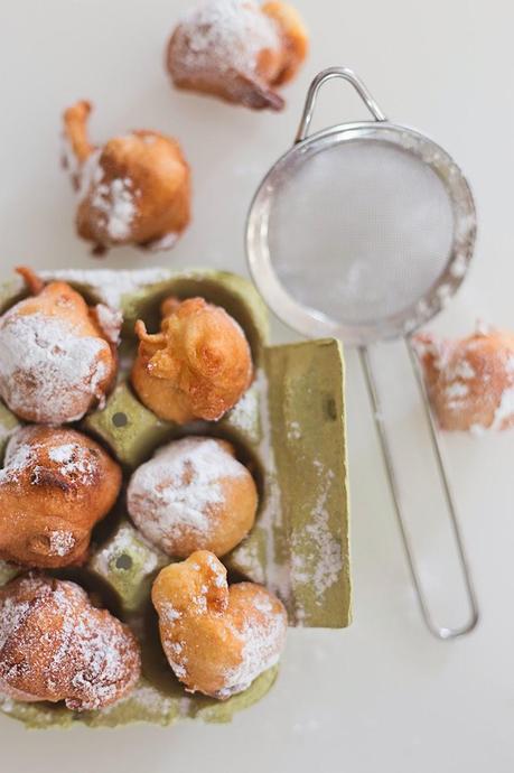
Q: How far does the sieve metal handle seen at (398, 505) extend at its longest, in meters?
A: 0.115 m
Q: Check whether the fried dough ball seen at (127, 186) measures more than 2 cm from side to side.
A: Yes
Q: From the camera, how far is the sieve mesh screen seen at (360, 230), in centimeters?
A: 48.3 cm
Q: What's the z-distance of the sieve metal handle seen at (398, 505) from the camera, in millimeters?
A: 491 mm
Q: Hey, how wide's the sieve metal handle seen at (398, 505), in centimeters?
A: 2.2 cm
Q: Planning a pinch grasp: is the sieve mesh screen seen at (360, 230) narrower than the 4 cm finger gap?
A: No
